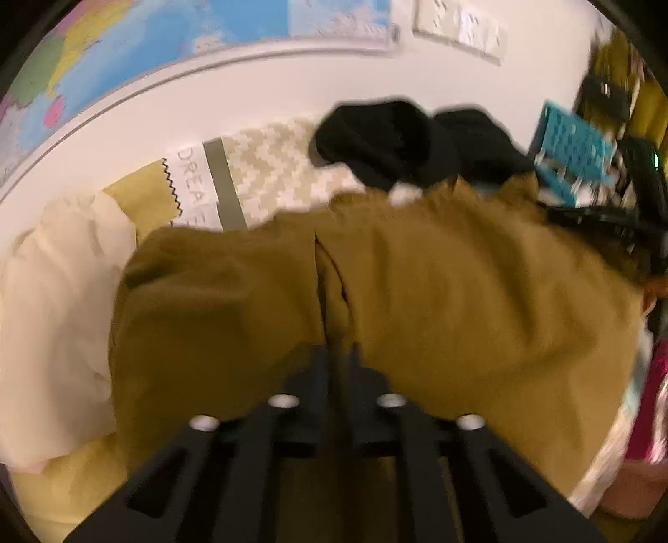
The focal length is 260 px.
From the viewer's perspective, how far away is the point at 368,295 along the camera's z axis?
0.451 ft

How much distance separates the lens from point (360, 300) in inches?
5.28

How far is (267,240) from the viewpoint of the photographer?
0.525 ft

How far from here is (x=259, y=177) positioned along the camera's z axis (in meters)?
0.277

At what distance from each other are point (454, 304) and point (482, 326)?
22mm

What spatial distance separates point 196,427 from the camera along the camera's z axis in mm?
60

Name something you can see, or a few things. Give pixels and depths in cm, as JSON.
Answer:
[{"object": "patterned bedspread", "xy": [272, 176], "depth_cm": 28.0}]

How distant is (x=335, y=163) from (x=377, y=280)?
20.9 centimetres

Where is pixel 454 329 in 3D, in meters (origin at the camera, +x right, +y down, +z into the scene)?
(0.066, 0.026, 0.128)

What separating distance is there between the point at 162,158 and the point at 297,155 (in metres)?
0.173

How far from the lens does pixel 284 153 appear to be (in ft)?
0.950

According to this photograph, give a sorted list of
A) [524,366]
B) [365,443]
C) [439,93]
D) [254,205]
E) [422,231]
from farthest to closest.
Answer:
[439,93] → [254,205] → [422,231] → [524,366] → [365,443]

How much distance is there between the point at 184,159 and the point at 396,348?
0.300 metres

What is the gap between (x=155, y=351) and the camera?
0.324ft

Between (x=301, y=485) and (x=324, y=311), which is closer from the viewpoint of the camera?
(x=301, y=485)

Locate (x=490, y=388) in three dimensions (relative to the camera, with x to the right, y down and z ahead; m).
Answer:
(0.081, 0.055, 0.106)

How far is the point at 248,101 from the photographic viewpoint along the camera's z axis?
0.239 m

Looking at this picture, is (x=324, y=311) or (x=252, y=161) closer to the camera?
(x=324, y=311)
